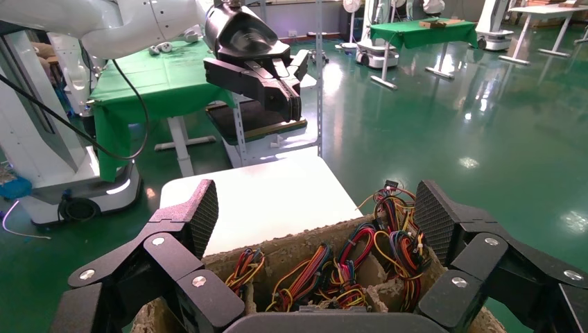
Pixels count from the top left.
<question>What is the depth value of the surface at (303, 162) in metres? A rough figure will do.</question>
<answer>Around 1.1 metres.</answer>
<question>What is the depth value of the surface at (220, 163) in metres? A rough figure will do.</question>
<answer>Around 2.3 metres.</answer>
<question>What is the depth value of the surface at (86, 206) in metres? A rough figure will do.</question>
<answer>Around 1.8 metres.</answer>
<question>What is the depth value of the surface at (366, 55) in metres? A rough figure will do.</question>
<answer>Around 4.6 metres.</answer>
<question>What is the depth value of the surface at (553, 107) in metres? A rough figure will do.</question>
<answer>Around 3.1 metres.</answer>
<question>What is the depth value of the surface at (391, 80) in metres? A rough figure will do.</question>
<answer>Around 4.0 metres.</answer>
